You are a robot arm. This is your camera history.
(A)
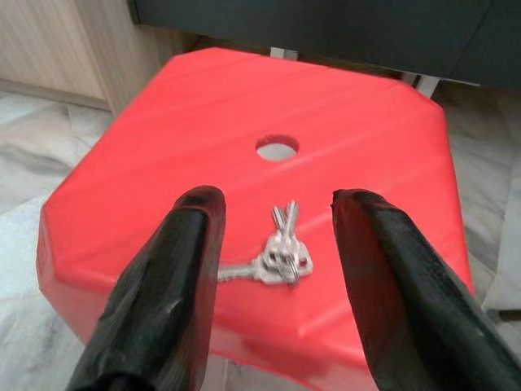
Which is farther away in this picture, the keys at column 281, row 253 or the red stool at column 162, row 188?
The red stool is farther.

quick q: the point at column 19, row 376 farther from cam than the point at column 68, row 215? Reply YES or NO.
YES

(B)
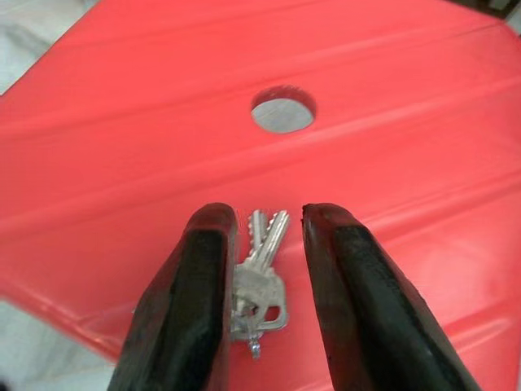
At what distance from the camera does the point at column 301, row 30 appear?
Maybe 17.8cm.

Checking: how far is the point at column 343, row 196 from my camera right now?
About 13.7cm.

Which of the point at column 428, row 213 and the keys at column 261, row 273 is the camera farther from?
The point at column 428, row 213 is more distant.

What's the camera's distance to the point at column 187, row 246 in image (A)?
Depth: 6.4cm.

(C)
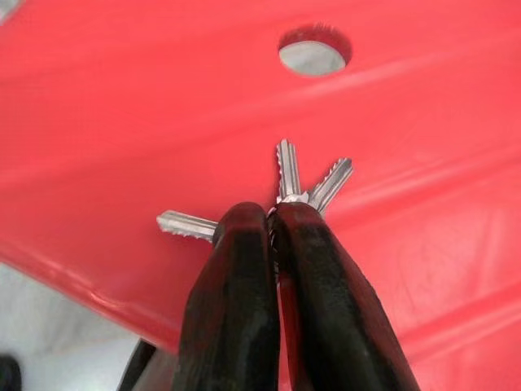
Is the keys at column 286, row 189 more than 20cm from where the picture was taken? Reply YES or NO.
NO

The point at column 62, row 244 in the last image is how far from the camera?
Looks like 10.2cm.

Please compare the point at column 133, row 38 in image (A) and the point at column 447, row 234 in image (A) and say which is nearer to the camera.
The point at column 447, row 234 in image (A), it seems.

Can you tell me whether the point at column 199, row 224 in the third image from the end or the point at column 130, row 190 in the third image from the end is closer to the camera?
The closer one is the point at column 199, row 224 in the third image from the end.

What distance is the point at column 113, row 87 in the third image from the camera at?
12.3cm from the camera.

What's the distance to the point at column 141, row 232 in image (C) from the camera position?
About 10.5cm from the camera.

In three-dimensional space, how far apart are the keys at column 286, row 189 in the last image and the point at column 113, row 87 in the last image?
They're about 7.6cm apart.

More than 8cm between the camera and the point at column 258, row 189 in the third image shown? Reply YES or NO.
YES

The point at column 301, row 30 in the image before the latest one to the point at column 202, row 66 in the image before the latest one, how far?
The distance is about 6.0cm.

